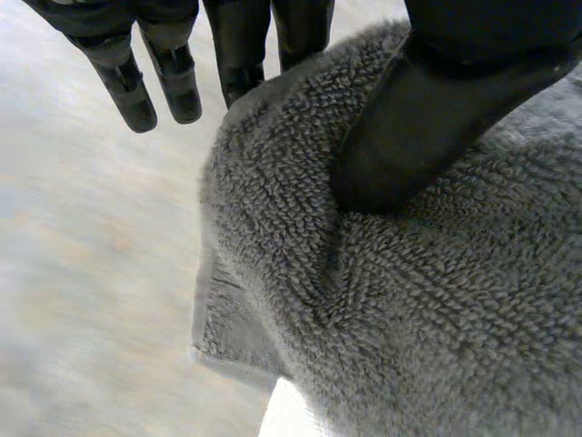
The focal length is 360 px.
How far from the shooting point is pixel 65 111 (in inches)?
20.83

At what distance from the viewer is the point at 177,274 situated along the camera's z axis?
1.795 feet

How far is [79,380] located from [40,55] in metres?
0.48

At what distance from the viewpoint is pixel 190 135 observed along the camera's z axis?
575 millimetres

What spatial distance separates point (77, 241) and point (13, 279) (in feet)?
0.31

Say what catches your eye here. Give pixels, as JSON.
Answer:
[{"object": "grey towel", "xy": [437, 319]}]

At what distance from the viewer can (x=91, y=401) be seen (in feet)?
1.64

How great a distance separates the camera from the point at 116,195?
53.6 cm

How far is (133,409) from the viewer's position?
20.17 inches

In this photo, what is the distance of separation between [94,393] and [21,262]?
211 millimetres

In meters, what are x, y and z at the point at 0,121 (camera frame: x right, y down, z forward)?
(-0.416, -0.143, 0.506)

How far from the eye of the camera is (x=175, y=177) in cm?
56.1

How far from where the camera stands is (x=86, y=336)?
50.6 cm

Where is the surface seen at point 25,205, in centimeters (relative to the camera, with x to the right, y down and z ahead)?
(-37.9, -2.3, 50.2)

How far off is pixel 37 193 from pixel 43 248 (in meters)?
0.08
